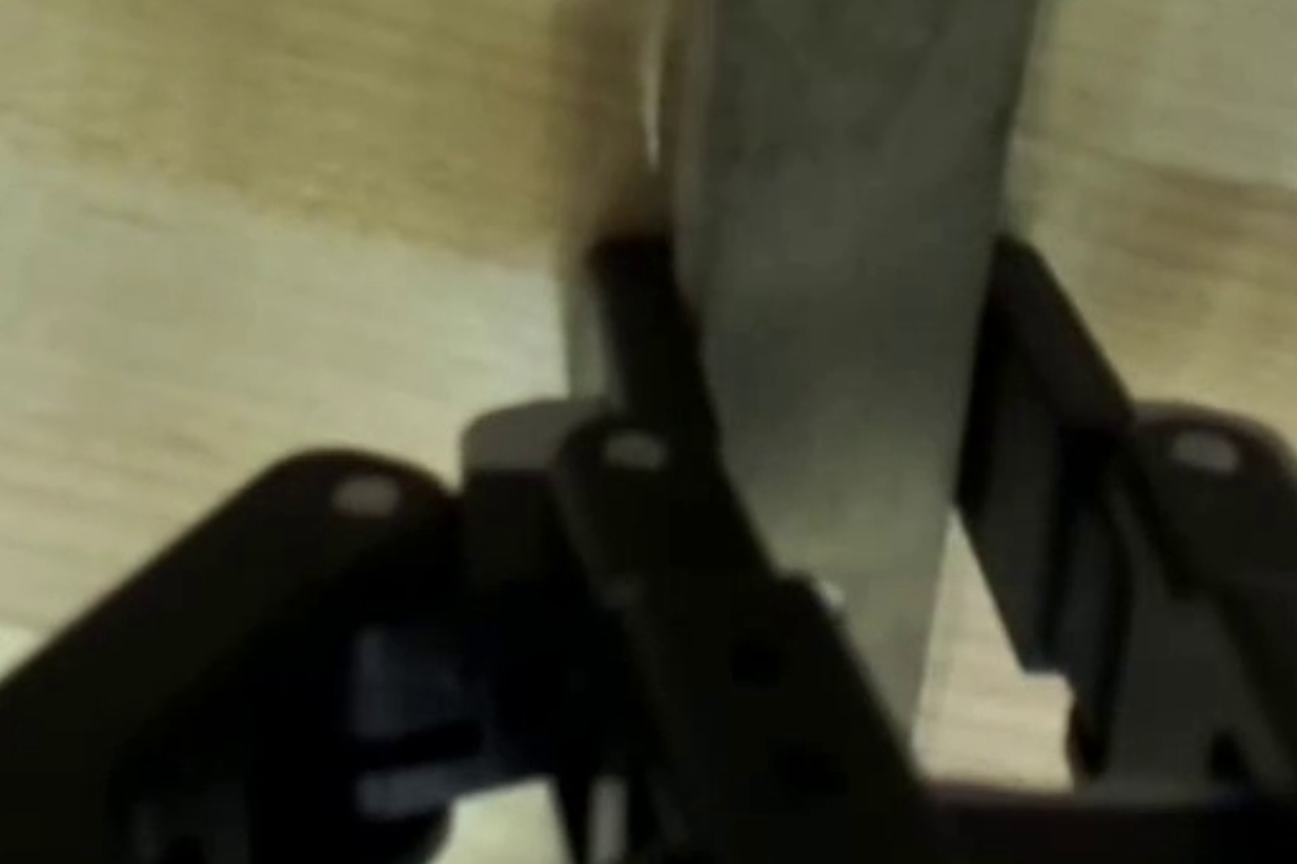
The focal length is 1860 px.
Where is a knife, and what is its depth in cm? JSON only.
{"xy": [867, 31], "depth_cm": 14.4}
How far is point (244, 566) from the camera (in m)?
0.112
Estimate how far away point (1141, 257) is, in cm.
17.2
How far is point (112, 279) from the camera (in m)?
0.172
